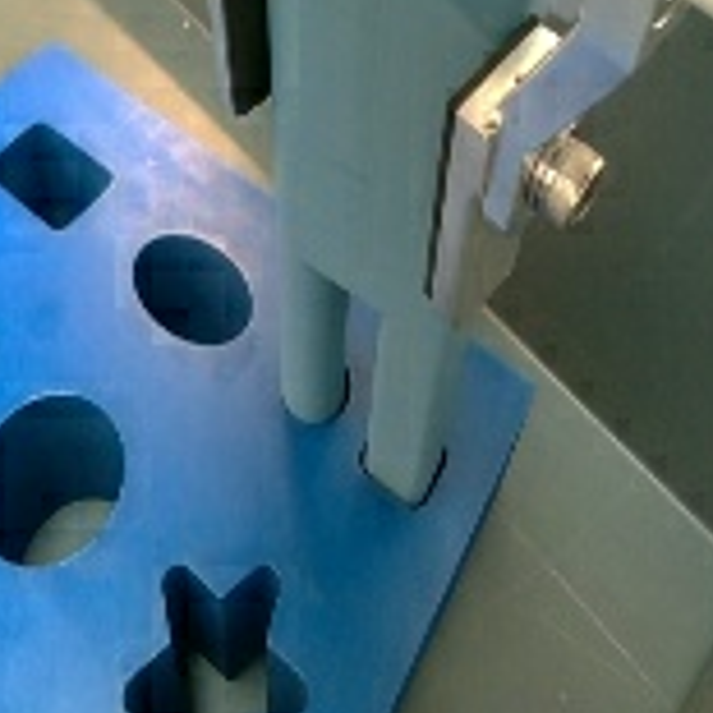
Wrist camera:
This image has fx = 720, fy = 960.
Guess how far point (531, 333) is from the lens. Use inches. 12.0
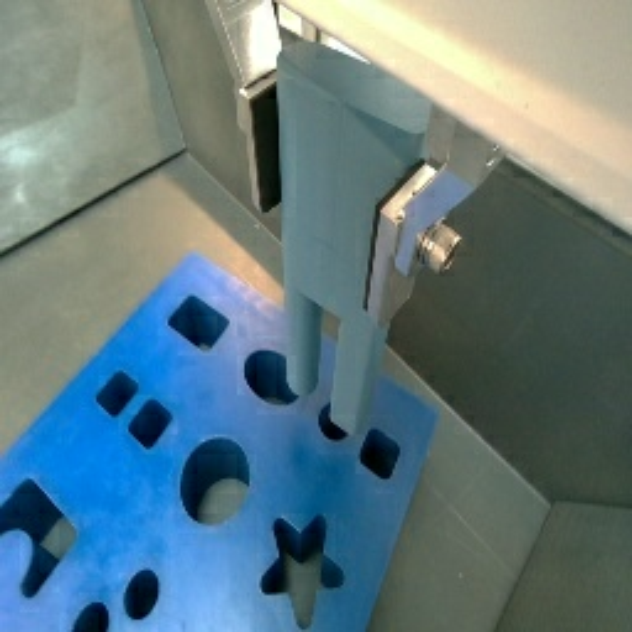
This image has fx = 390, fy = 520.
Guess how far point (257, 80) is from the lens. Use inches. 5.2
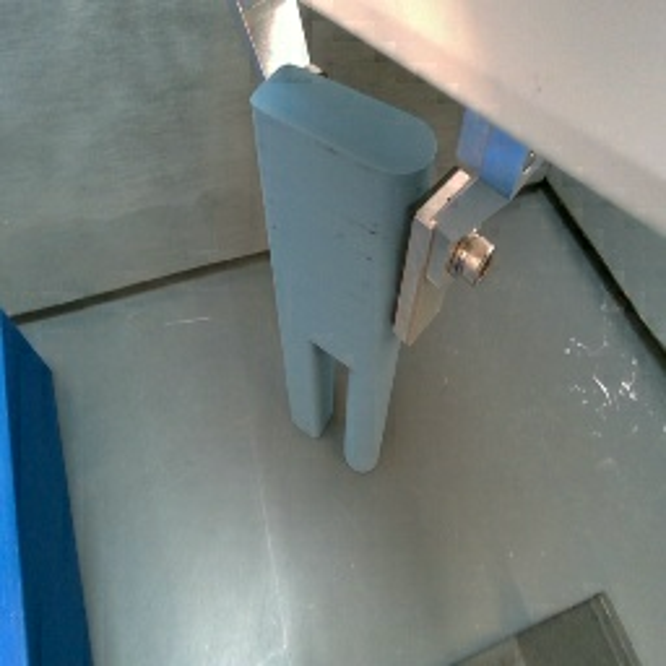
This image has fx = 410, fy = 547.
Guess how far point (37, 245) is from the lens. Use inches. 10.2
